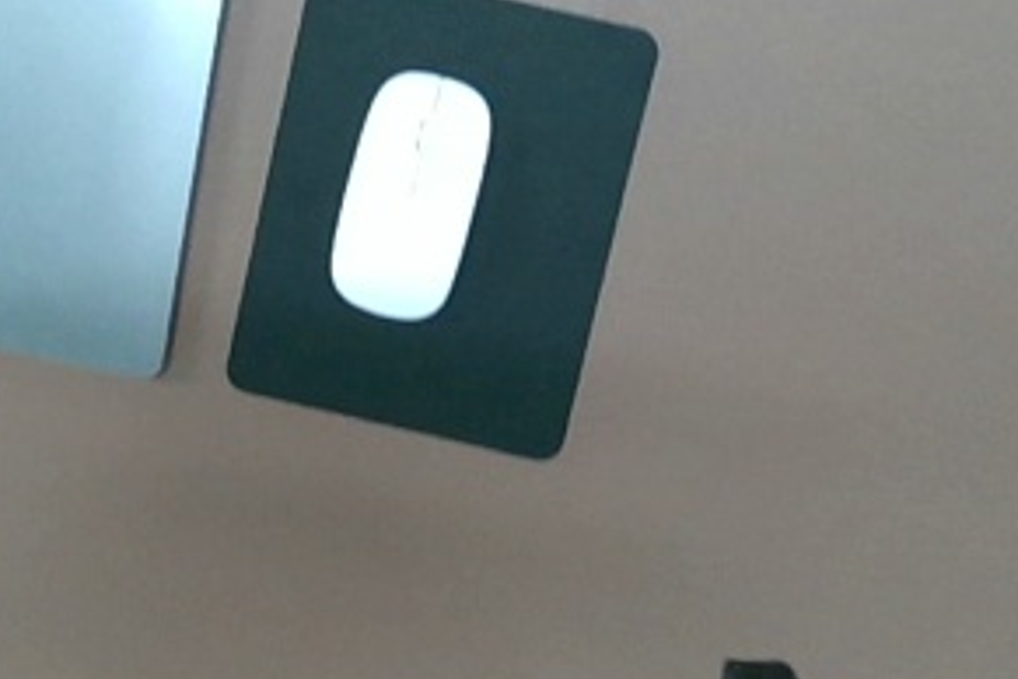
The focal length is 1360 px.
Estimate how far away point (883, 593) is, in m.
0.642
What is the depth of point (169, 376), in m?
0.645
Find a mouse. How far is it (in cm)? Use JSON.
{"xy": [425, 138], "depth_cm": 62.7}
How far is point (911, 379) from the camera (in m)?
0.632
